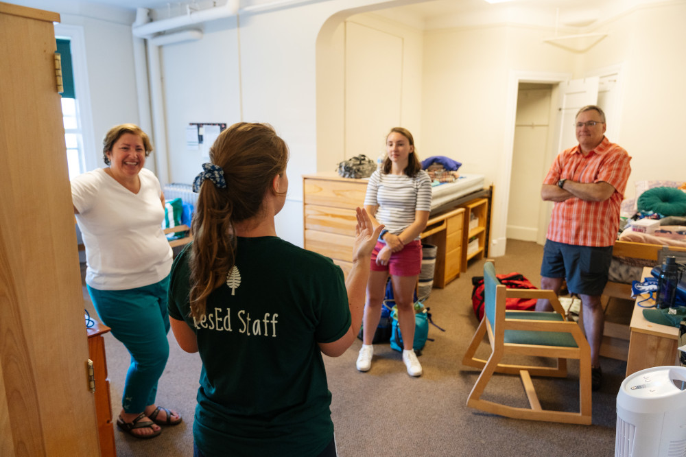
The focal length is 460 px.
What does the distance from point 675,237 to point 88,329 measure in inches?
126

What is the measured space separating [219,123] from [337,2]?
1.75 m

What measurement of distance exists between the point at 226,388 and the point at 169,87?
4.80 m

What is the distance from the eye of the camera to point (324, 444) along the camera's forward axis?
1081 mm

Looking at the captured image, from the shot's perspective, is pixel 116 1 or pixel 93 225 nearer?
pixel 93 225

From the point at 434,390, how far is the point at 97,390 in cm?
171

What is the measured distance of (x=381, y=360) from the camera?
117 inches

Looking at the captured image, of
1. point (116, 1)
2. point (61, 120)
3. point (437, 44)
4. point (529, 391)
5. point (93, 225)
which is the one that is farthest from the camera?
point (437, 44)

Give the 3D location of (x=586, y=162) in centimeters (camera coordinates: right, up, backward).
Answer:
(138, 37, -264)

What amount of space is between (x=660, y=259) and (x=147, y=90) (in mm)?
5026

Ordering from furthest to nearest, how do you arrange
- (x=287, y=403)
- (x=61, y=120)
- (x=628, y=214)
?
(x=628, y=214) > (x=61, y=120) > (x=287, y=403)

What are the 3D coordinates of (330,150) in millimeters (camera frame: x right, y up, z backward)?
(-108, 700, -4180)

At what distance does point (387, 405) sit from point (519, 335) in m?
0.79

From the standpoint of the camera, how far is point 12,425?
4.09 ft

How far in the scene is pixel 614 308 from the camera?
3398mm

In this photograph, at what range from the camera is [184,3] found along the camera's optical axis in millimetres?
4648

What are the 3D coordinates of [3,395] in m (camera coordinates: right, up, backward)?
(-0.88, -0.44, -1.21)

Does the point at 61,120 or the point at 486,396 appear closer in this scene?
the point at 61,120

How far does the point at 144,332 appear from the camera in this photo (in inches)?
80.7

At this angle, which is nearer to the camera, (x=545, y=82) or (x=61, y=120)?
(x=61, y=120)

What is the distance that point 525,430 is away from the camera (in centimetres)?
228

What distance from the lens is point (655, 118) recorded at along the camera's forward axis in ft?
14.7

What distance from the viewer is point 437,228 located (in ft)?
13.3
